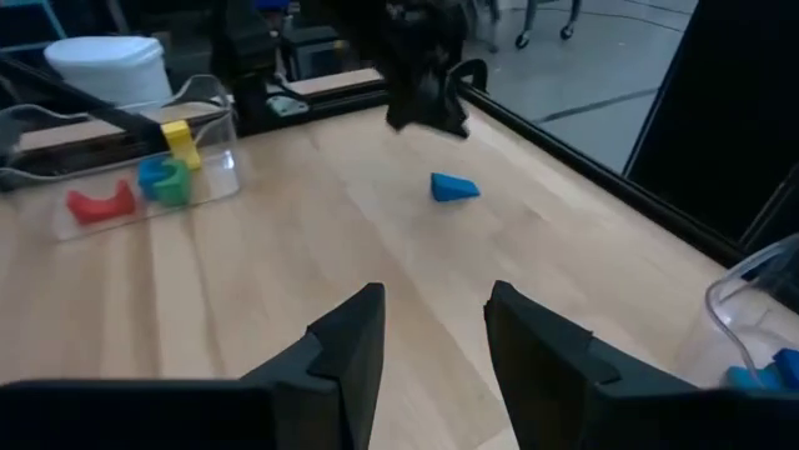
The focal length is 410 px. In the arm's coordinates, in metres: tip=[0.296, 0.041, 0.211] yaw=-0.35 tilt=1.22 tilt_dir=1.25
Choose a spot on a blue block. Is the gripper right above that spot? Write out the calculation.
Blue block: at (451, 188)
Where the gripper would land: below the picture
Offset right in the picture ≈ 0.030 m
Offset up in the picture ≈ 0.346 m
Picture right, in the arm's axes = (cos(yaw), sin(yaw)) = (cos(-0.35), sin(-0.35)) = (0.939, -0.343)
Picture up, in the arm's axes = (-sin(yaw), cos(yaw)) = (0.343, 0.939)
Move = offset right × picture right + offset up × picture up = 0.030 × (0.939, -0.343) + 0.346 × (0.343, 0.939) = (0.147, 0.315) m
Goal = tip + move = (0.296, 0.041) + (0.147, 0.315) = (0.443, 0.356) m
Distance to move = √(0.147² + 0.315²) = 0.348 m
Lined up (within 0.02 m)? 0.348 ≥ 0.02, so no
